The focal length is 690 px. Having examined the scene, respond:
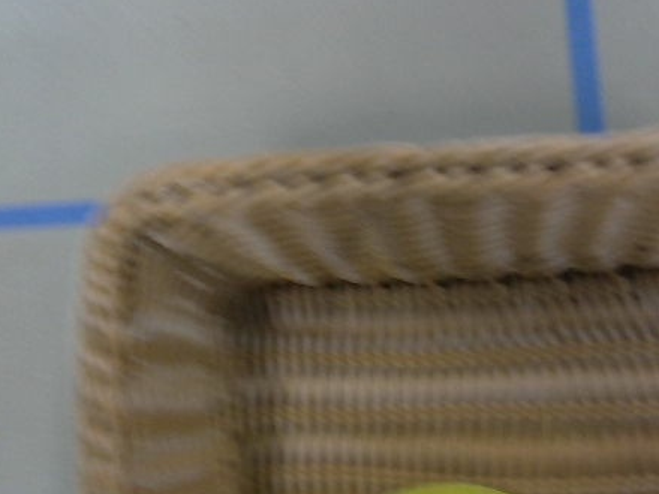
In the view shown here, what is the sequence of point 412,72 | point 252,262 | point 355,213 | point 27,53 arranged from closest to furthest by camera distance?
point 355,213 → point 252,262 → point 412,72 → point 27,53

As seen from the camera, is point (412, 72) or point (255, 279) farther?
point (412, 72)

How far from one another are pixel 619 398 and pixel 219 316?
0.148m

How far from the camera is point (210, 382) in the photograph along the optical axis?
0.852 feet

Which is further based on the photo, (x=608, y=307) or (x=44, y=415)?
(x=44, y=415)

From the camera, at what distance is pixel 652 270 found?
257mm

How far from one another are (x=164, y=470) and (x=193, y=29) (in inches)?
7.28

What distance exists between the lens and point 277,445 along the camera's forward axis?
0.269 metres

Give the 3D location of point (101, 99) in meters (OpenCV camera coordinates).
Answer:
(-0.102, -0.066, 0.306)

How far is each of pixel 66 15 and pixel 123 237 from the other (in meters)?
0.144

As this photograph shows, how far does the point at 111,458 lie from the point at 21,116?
0.566 ft

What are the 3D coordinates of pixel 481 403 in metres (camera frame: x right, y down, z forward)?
(0.056, 0.058, 0.260)

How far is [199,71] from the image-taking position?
0.300 meters

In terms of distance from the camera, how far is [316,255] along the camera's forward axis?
247 millimetres

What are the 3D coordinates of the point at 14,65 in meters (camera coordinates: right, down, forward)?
(-0.145, -0.084, 0.314)

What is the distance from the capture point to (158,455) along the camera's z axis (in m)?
0.233

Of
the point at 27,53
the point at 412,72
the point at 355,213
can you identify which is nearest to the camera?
the point at 355,213

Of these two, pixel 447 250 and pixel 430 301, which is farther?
pixel 430 301

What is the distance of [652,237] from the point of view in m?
0.235

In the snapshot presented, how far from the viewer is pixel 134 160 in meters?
0.301

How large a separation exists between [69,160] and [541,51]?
0.674 feet

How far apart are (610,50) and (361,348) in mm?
152

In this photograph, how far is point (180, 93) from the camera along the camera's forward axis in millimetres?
301
